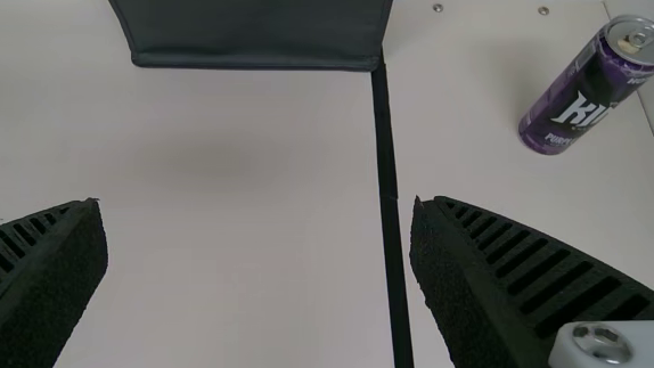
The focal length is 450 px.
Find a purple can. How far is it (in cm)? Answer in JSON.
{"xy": [586, 90], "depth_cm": 40.1}
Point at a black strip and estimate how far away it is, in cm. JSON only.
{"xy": [390, 181], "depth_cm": 47.8}
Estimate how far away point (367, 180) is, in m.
0.477
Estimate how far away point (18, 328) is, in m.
0.076
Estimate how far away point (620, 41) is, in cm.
37.1
